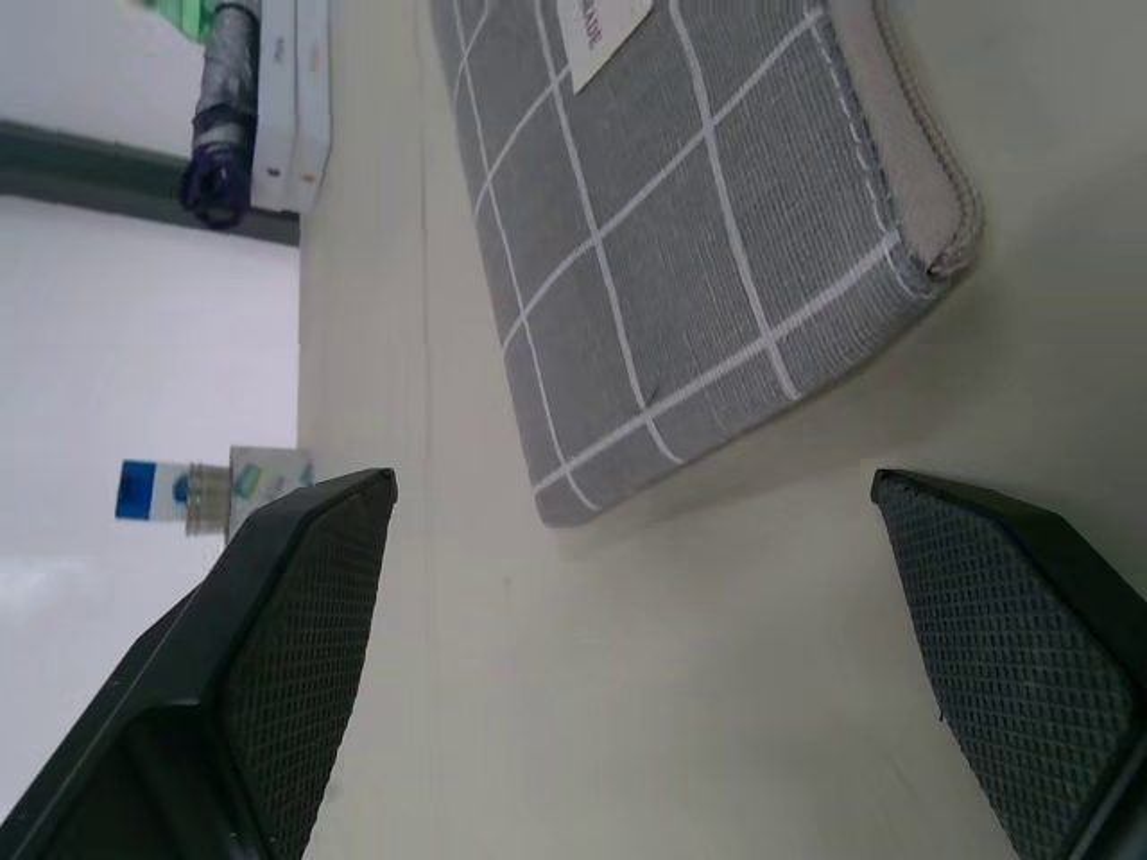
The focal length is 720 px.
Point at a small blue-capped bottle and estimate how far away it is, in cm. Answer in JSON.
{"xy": [153, 490], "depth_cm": 51.5}
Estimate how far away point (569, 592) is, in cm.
18.4
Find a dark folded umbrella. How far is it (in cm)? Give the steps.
Pixel: (224, 99)
Edge pixels: (195, 111), (257, 117)
Size in the image = √((257 − 195)² + (117 − 111)²) = 62 px
Physical size ≈ 5.0 cm
Distance = focal length × physical size / size in the image = 720 × 5.0 / 62 = 58.1 cm
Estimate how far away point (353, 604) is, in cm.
8.4
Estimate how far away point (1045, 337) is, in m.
0.082
